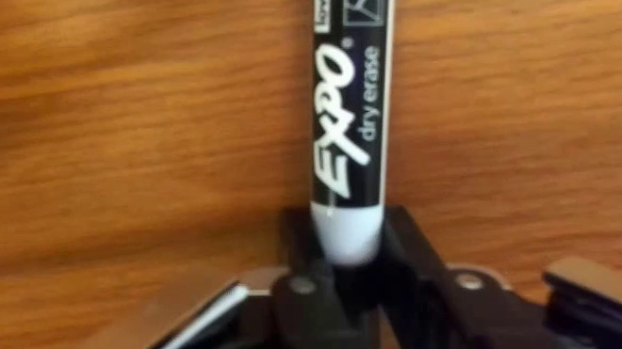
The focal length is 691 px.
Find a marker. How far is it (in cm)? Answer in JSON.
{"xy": [353, 63], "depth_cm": 14.0}
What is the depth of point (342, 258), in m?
0.155
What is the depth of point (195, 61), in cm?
17.1
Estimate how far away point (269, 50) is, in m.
0.168
